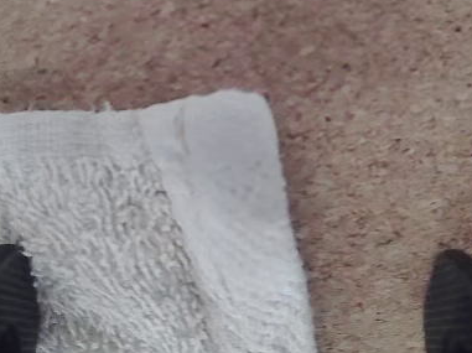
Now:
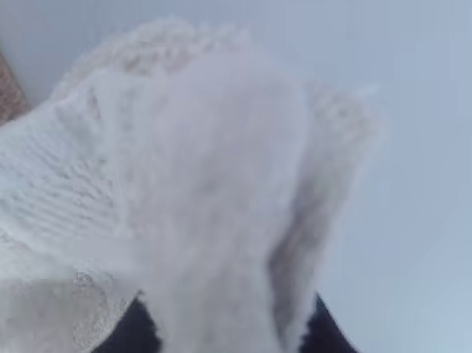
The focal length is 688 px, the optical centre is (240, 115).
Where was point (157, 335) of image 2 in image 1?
on the gripper
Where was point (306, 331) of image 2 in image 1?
on the gripper
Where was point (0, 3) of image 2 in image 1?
out of view
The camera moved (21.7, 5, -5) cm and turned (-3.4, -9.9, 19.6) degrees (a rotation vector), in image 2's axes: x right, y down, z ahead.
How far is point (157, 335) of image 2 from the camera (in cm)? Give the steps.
Match in image 1: it moves with the camera, so can't triangulate
Depth by eye ~ 6.5 cm
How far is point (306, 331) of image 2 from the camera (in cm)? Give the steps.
Match in image 1: it moves with the camera, so can't triangulate
Depth by eye ~ 6.6 cm
